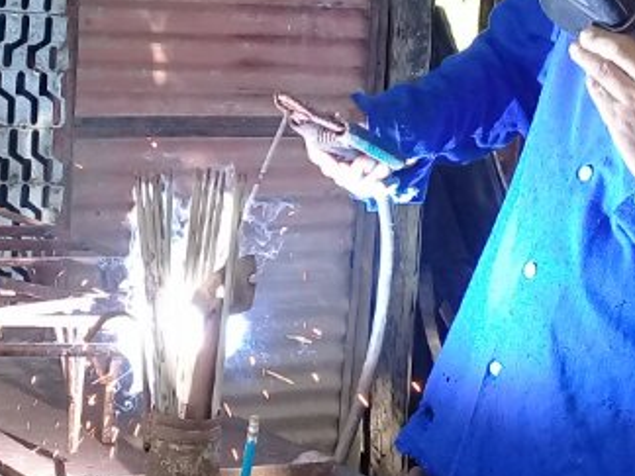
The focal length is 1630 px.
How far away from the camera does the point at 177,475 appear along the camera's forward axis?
239cm

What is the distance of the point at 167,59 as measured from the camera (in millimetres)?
6994

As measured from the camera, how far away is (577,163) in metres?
2.73

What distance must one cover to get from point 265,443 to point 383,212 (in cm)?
57

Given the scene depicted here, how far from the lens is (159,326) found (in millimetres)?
2382

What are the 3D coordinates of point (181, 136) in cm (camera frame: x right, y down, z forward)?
(-60, -45, 709)

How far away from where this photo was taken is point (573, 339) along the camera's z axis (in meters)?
2.71

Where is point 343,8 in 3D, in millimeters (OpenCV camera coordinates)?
(120, -1051, 7436)

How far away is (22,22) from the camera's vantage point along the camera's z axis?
5882 millimetres

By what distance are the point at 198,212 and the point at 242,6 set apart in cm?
487

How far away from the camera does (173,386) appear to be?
2381mm

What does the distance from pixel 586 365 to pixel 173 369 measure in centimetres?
73

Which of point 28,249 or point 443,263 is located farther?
point 443,263

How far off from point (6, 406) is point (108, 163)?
9.73ft

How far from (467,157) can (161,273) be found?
1.14m

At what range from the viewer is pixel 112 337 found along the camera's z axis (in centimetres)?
350

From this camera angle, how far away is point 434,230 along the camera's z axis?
25.5 ft

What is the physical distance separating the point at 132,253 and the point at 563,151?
772 mm

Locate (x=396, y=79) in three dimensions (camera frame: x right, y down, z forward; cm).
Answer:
(36, -73, 746)
